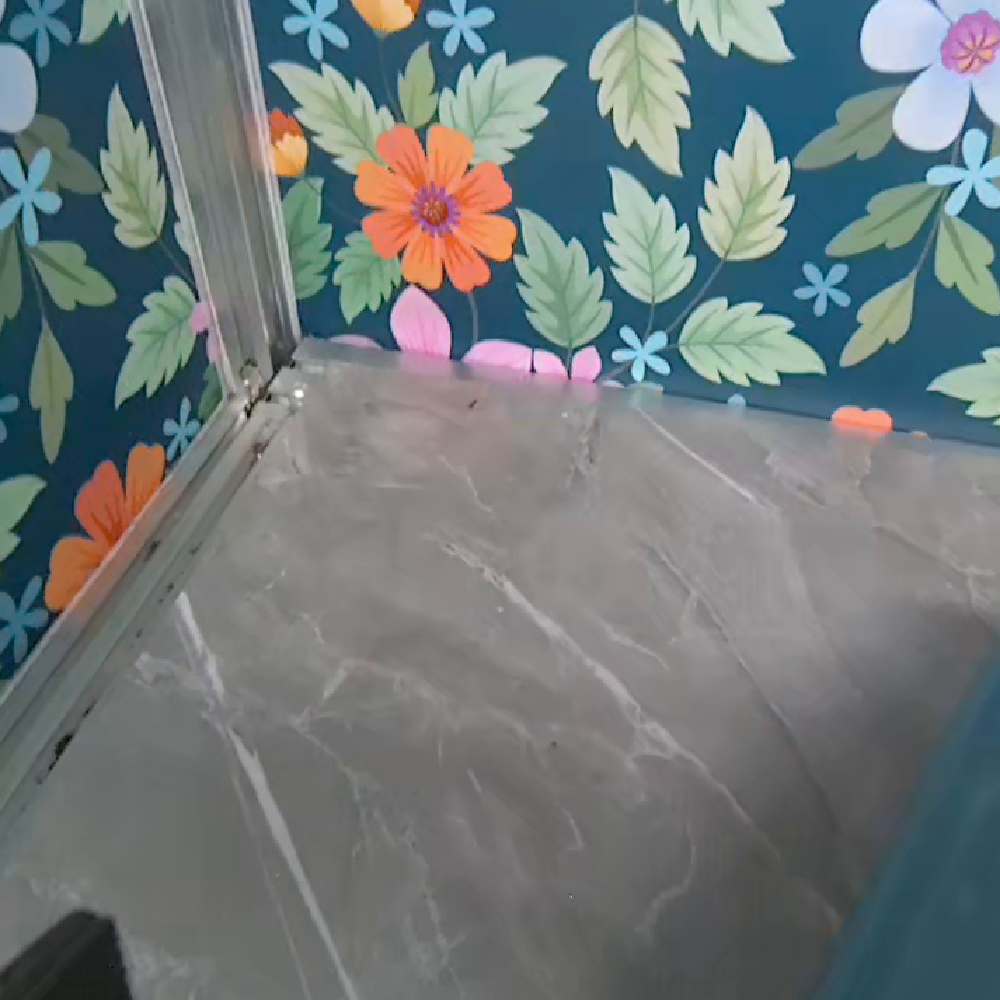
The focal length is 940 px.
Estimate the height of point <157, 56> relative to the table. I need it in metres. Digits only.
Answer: 0.146
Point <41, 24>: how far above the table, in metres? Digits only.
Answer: 0.174
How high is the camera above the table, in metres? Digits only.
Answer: 0.300
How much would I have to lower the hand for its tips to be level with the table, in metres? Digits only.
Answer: 0.202
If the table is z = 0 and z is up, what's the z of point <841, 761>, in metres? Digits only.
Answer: 0.000
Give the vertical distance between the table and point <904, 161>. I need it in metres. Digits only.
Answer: 0.126
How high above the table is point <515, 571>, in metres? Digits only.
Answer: 0.000
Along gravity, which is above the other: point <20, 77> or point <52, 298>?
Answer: point <20, 77>
